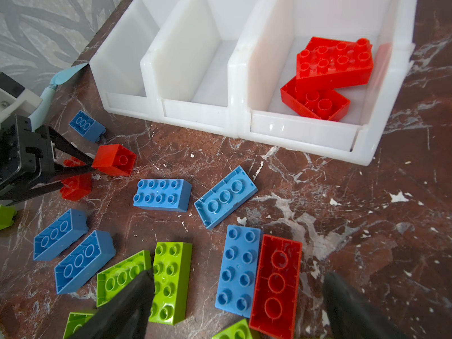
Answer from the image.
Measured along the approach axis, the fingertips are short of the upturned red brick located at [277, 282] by 3.6 cm.
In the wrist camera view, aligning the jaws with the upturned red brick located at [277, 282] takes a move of 3.4 cm right and 5.4 cm down.
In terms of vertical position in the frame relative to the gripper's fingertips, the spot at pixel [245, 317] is further down.
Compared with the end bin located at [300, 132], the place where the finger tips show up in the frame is lower.
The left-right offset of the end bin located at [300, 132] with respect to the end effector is 5.9 cm right.
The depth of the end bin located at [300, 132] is 16.9 cm.
